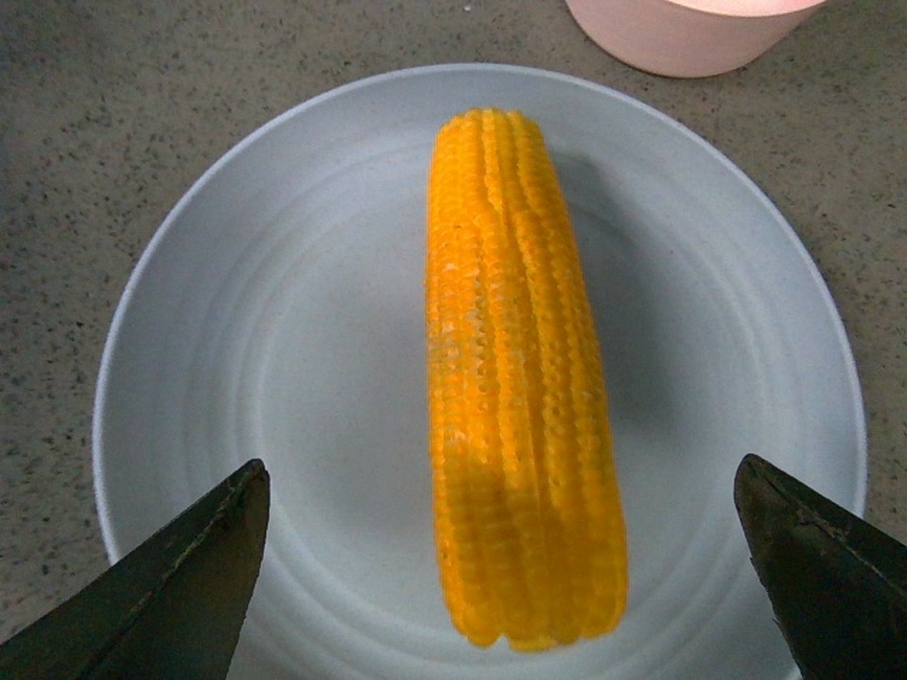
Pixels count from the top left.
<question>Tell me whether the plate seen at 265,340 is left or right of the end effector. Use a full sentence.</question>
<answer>Relative to the gripper, the plate seen at 265,340 is on the left.</answer>
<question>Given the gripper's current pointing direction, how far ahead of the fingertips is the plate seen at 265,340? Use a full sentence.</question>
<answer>In the gripper's forward direction, the gap from the tips to the plate seen at 265,340 measures 8.5 centimetres.</answer>
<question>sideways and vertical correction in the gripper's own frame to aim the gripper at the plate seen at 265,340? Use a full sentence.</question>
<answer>The in-plane displacement from the gripper axis to the plate seen at 265,340 amounts to 7.0 centimetres left and 2.1 centimetres down.</answer>
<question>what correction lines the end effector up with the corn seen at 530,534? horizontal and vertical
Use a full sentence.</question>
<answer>To face the corn seen at 530,534 head-on, the hand should translate 1.0 centimetres right and 3.3 centimetres down.</answer>
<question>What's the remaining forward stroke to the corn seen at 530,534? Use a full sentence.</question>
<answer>In the gripper's forward direction, the gap from the tips to the corn seen at 530,534 measures 1.5 centimetres.</answer>
